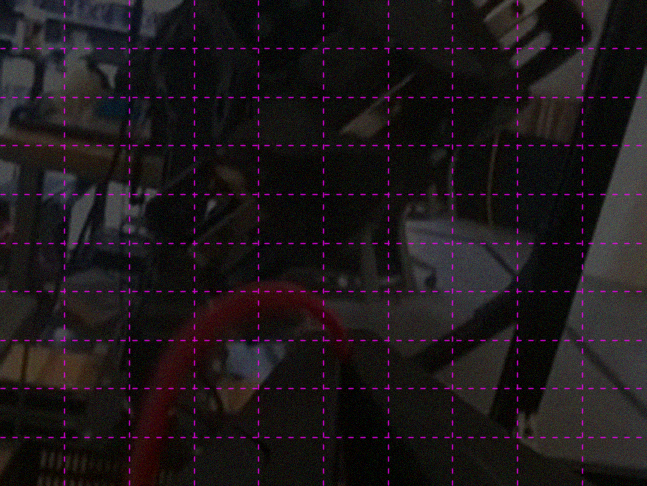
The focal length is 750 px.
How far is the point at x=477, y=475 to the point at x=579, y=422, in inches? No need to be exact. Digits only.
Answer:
115
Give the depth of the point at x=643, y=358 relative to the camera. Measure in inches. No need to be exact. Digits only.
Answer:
138
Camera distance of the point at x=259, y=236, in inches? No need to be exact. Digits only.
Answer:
11
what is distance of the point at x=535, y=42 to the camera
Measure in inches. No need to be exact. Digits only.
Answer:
12
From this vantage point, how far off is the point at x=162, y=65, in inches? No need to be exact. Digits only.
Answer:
25
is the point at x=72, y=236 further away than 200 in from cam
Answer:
No.
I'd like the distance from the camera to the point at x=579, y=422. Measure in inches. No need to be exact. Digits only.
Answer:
109
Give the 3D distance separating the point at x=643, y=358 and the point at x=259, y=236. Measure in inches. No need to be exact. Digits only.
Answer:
141
